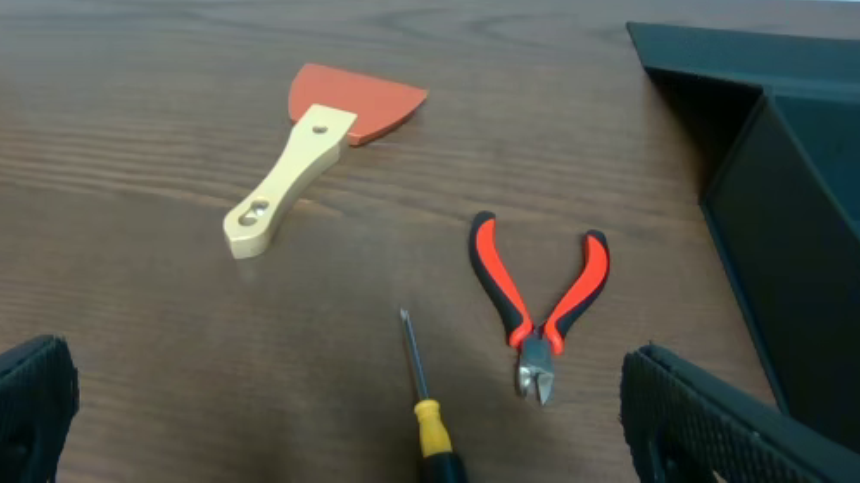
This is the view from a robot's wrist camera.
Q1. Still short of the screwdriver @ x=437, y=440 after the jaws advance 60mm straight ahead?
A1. yes

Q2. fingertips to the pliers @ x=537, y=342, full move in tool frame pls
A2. right 86mm, down 108mm, forward 124mm

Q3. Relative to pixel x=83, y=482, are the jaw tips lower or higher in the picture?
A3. higher

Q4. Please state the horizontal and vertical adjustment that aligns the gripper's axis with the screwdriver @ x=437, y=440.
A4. right 35mm, down 118mm

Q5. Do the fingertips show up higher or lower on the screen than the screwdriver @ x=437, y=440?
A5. higher

